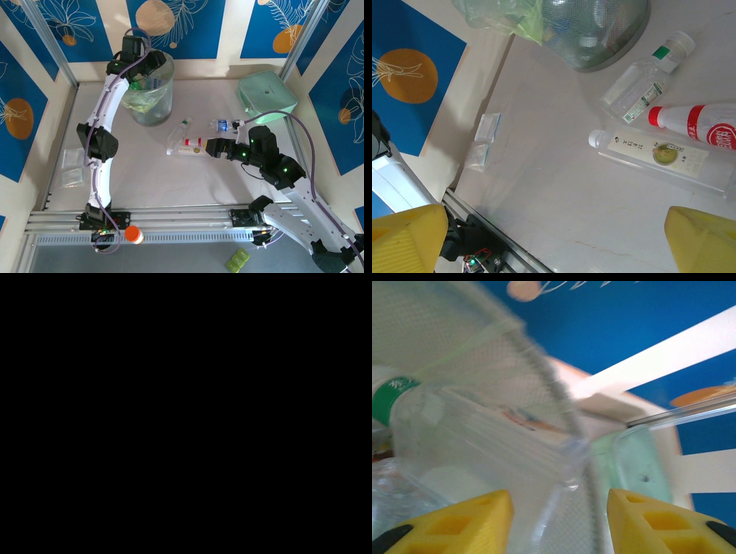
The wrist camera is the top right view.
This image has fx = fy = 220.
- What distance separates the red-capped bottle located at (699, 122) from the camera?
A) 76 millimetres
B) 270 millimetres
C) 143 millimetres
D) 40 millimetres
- B
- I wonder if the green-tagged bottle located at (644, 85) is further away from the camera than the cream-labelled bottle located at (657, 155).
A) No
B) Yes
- B
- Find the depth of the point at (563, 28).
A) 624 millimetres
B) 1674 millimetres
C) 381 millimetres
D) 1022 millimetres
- C
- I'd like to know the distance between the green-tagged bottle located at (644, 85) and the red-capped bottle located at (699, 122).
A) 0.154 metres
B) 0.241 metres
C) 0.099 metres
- C
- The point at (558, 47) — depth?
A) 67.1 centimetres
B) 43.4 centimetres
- B
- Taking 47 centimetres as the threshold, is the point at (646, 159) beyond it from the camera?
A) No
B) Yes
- A
